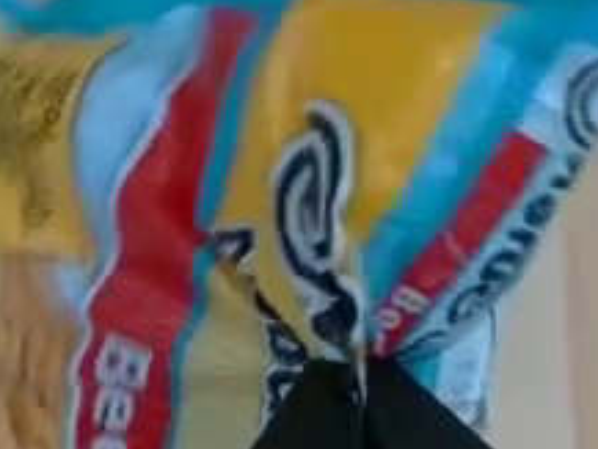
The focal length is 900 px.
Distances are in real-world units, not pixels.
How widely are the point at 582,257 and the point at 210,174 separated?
22.9 cm

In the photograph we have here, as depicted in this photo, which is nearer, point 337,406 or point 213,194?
point 337,406

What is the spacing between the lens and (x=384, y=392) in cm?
9.5

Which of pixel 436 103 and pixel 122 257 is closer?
pixel 436 103

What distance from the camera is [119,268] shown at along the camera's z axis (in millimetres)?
120

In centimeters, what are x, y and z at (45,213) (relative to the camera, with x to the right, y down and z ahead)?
(-3.7, -0.1, 12.7)

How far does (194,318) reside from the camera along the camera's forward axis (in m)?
0.115

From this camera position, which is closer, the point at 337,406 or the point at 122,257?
the point at 337,406

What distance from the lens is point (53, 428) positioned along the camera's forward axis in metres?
0.125

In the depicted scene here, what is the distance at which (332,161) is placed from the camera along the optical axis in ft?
0.328

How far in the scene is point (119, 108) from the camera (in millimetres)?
120

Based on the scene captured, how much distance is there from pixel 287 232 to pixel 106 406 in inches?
1.54

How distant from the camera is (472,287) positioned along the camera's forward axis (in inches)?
4.01

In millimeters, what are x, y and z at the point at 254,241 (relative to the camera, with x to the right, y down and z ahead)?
(-6, 2, 107)

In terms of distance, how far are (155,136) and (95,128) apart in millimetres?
10

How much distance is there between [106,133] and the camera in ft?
0.397

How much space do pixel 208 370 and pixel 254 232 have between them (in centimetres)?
2.0

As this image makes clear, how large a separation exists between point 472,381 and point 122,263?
4.8 centimetres

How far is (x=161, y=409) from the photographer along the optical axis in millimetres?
117

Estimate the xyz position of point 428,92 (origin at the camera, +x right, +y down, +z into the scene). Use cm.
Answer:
(1.3, -1.4, 9.6)

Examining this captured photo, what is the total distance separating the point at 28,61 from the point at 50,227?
0.027 meters
